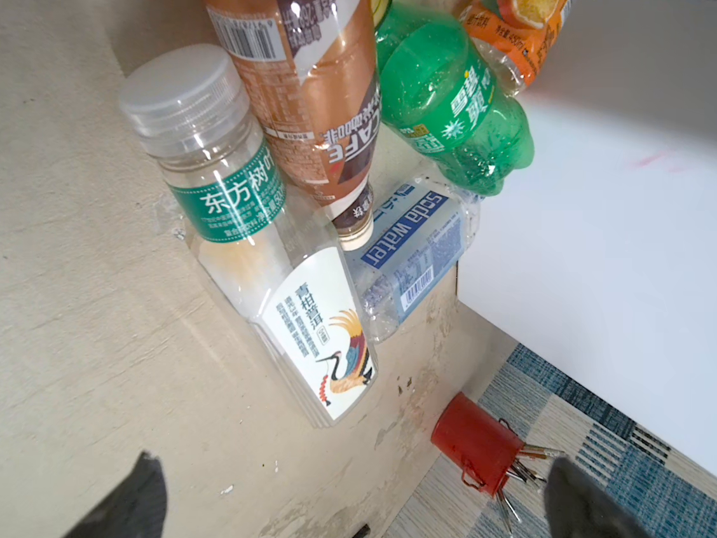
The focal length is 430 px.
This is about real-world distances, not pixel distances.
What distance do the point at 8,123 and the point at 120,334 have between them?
0.326 ft

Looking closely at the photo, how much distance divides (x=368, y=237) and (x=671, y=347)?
0.798 ft

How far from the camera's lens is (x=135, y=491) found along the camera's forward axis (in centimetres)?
8.5

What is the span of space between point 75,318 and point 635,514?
2.976 ft

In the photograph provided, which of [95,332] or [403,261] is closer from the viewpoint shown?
[95,332]

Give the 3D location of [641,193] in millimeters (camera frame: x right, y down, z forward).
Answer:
(176, -45, 265)

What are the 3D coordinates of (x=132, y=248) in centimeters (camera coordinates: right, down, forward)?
(-9.9, -0.9, 18.7)

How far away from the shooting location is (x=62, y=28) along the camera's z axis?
13.4cm

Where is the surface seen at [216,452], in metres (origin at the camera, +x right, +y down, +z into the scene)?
(-0.097, 0.115, 0.300)

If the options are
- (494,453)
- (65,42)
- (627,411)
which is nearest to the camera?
(65,42)

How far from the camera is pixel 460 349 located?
620 mm

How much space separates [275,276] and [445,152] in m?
0.123

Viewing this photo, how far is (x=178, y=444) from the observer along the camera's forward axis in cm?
26.7

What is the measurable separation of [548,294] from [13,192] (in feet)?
1.233

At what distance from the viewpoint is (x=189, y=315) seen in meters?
0.227

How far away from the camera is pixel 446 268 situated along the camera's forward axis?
1.012 feet

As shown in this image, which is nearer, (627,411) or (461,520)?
(627,411)

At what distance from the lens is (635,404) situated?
0.386 meters

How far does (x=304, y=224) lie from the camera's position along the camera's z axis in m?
0.184

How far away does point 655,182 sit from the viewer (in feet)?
0.834

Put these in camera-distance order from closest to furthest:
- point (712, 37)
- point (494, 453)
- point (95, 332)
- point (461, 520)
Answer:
point (95, 332) → point (712, 37) → point (494, 453) → point (461, 520)

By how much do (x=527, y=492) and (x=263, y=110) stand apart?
851 mm

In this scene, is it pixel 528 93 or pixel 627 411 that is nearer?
pixel 528 93
